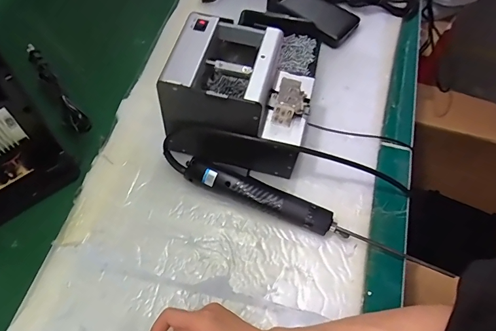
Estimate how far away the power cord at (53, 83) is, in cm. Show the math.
Endpoints: (26, 49), (87, 132)
True size: about 17.0 cm
Size in pixels = sqrt((87 - 26)^2 + (132 - 49)^2) = 103 px
Focal length: about 370 px
Distance = focal length * true size / size in pixels = 370 * 17.0 / 103 = 61.1 cm
